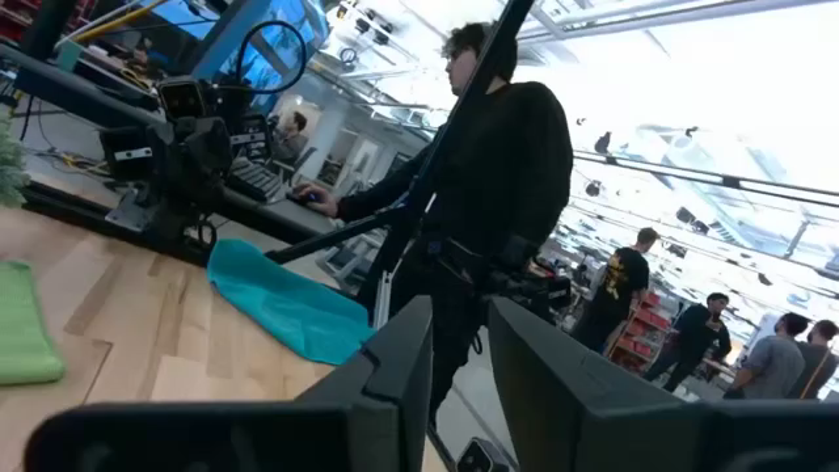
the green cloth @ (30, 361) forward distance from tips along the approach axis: 13.6 centimeters
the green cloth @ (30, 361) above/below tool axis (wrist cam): Down by 11.5 centimeters
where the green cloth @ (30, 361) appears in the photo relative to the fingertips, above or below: Below
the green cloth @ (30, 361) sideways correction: Left by 27.0 centimeters
